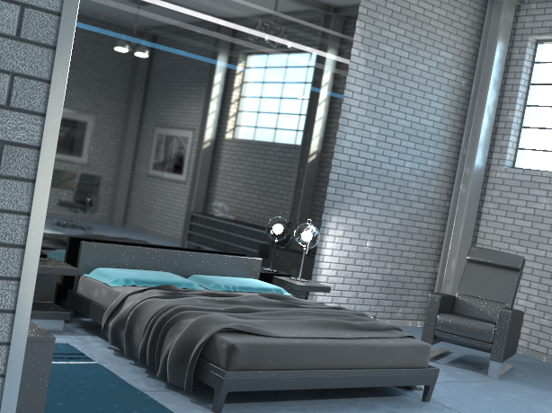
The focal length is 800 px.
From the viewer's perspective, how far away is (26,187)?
170cm

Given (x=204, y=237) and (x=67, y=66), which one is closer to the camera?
(x=67, y=66)

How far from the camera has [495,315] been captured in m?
7.63

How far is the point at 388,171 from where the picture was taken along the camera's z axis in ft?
28.8

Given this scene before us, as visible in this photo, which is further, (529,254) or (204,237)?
(529,254)

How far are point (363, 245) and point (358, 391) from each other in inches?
122

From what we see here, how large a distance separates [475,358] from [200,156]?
339 centimetres

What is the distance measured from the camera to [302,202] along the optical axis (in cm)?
787

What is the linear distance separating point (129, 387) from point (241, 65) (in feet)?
11.3

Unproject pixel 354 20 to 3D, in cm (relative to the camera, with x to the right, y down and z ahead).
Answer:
(78, -185, 799)

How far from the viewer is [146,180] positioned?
6781mm

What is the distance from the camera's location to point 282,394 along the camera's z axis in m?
5.30

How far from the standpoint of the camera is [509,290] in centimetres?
768

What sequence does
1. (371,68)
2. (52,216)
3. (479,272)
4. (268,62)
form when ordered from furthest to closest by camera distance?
(371,68) → (479,272) → (268,62) → (52,216)

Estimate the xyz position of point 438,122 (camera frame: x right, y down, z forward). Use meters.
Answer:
(1.85, -0.96, 9.15)

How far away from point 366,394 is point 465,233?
3960 mm

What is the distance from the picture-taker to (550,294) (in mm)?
8542

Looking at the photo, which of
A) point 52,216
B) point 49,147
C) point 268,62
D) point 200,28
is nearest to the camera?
point 49,147

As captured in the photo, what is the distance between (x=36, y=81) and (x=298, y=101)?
6091 mm

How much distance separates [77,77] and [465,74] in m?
4.86

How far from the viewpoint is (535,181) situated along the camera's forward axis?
29.0ft

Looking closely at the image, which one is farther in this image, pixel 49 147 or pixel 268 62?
pixel 268 62

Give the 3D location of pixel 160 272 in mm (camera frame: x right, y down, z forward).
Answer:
(-958, 548, 6576)
